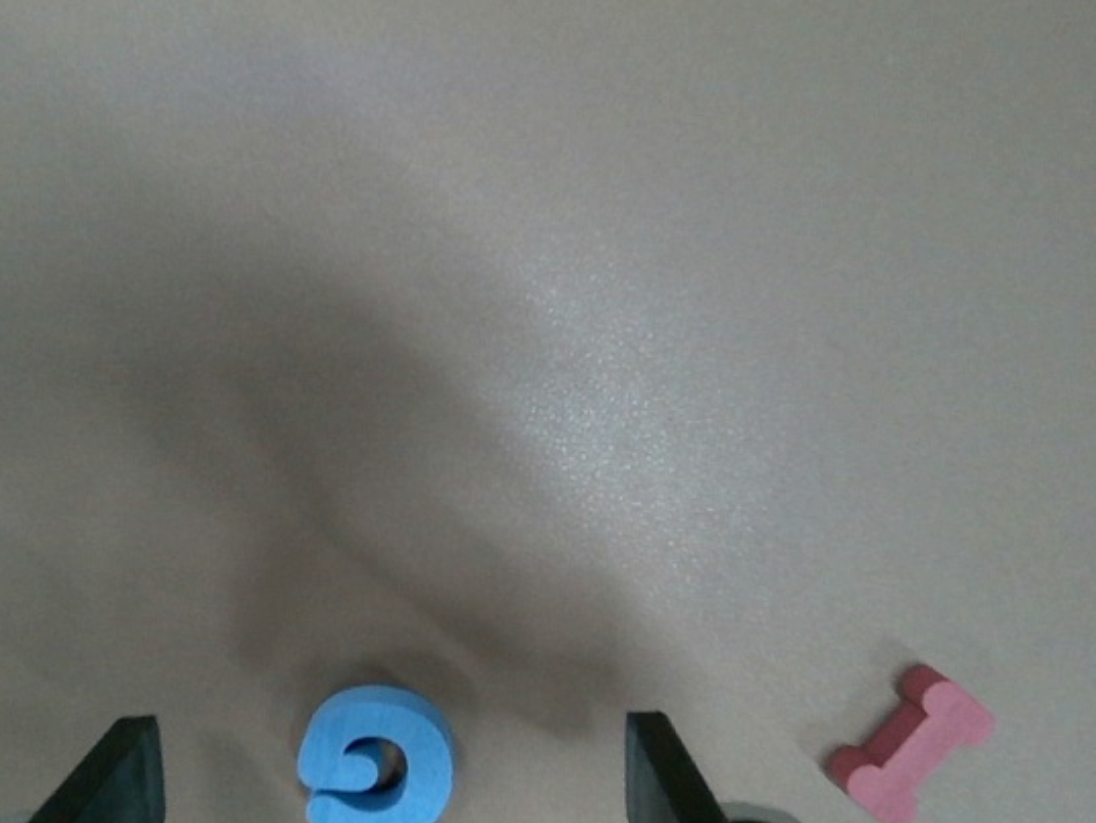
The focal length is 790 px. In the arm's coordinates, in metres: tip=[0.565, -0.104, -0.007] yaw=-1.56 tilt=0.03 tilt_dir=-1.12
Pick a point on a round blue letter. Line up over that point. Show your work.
Round blue letter: at (376, 766)
Where the gripper would land: (395, 727)
Error right in the picture: about -0.004 m
Error up in the picture: about -0.005 m
Picture right, in the arm's axes = (cos(yaw), sin(yaw)) = (cos(-1.56), sin(-1.56)) = (0.011, -1.000)
Picture up, in the arm's axes = (-sin(yaw), cos(yaw)) = (1.000, 0.011)
Move = error right * picture right + error up * picture up = -0.004 * (0.011, -1.000) + (-0.005) * (1.000, 0.011) = (-0.005, 0.004) m
Target = tip + move = (0.565, -0.104) + (-0.005, 0.004) = (0.560, -0.100) m
Distance to move = sqrt((-0.005)^2 + 0.004^2) = 0.006 m
Lined up before moving (within 0.02 m)? 0.006 < 0.02, so yes
